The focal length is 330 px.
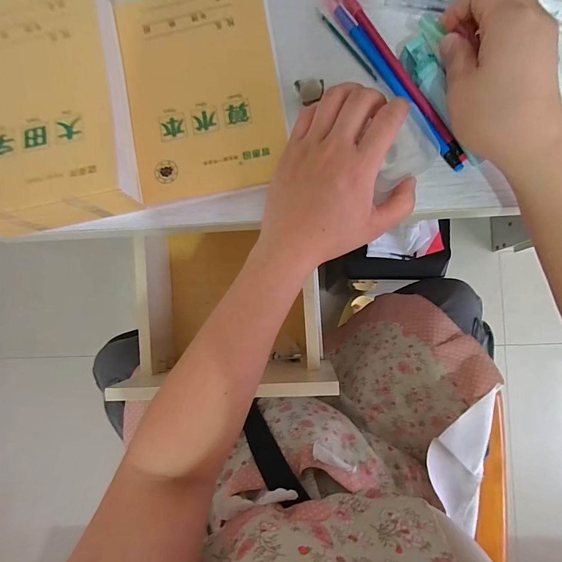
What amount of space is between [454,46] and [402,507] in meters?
0.36

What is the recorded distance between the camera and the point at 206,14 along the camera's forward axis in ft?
0.98

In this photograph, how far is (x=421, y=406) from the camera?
45.7 centimetres

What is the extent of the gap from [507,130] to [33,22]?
0.36 meters

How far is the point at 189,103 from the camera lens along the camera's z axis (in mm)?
290

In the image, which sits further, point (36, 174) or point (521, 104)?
point (36, 174)

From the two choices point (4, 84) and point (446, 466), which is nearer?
point (4, 84)

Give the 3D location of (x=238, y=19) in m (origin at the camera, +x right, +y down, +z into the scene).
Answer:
(-0.036, -0.218, 0.295)

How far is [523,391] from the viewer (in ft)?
3.12

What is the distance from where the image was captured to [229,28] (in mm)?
295

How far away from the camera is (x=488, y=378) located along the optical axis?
1.457 feet

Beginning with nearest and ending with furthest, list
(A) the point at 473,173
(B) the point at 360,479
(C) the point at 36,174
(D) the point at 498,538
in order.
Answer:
(C) the point at 36,174
(A) the point at 473,173
(B) the point at 360,479
(D) the point at 498,538

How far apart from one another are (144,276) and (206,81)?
280mm

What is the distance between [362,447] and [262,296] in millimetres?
270

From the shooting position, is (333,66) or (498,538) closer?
(333,66)

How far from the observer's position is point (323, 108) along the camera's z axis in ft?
0.79

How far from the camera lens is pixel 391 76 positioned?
28.9cm

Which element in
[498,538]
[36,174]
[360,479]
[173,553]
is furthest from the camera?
[498,538]

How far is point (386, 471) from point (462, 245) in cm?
84.4

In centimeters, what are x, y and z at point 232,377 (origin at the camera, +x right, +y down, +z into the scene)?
(-3.7, 7.4, 24.1)

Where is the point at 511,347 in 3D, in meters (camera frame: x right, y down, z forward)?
(0.691, 0.205, 0.982)

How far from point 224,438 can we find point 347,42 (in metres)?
0.34

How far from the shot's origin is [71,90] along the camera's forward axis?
0.26m
